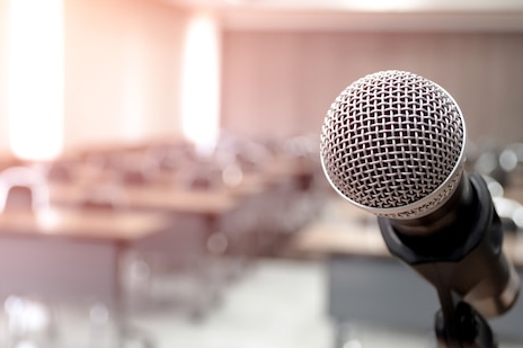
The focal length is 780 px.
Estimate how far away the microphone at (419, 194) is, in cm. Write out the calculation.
Edges: (394, 69), (481, 314)
True size parallel to the image plane ≈ 22.5 cm
Apparent size = √((481 - 394)² + (314 - 69)²) = 260 px
Depth = focal length × true size / apparent size = 780 × 22.5 / 260 = 67.5 cm
